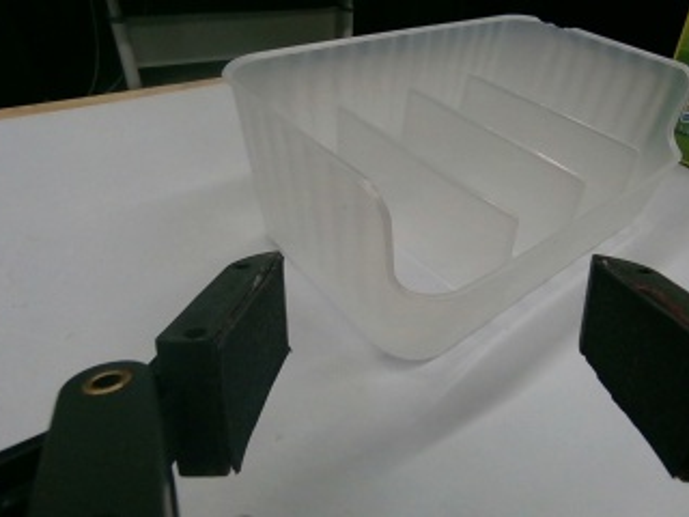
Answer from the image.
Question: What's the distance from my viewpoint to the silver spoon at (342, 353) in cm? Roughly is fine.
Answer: I don't see any silver spoon in this image.

